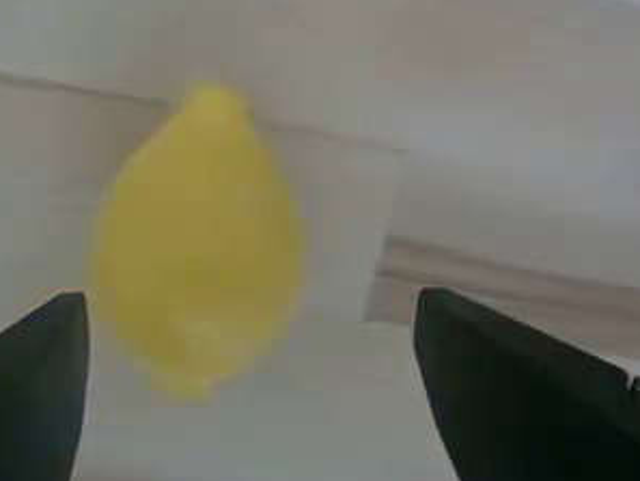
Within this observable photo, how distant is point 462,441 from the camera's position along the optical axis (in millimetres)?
99

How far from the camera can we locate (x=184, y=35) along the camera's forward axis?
5.80 inches

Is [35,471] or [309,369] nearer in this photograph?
[35,471]

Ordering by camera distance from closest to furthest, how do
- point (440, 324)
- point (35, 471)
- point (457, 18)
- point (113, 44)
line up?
1. point (35, 471)
2. point (440, 324)
3. point (113, 44)
4. point (457, 18)

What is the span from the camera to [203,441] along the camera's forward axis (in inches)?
6.97

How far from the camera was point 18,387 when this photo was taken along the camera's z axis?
71 millimetres

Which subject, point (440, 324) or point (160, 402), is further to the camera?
point (160, 402)

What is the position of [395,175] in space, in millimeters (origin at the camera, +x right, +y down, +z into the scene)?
(17, -15, 171)

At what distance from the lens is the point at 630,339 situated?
7.97 inches

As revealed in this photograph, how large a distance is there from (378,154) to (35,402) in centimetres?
10.9

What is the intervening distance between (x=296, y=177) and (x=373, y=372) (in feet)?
0.180

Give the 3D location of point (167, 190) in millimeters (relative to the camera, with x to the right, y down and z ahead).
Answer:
(-20, -7, 91)

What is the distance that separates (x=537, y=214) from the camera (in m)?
0.184

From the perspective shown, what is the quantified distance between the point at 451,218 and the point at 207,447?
8.3 cm

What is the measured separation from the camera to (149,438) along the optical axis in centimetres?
17.3

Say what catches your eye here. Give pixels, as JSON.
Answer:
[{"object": "yellow lemon", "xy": [197, 236]}]

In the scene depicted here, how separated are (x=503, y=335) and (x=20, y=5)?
0.112 m

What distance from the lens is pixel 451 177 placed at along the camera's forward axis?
17.5 centimetres
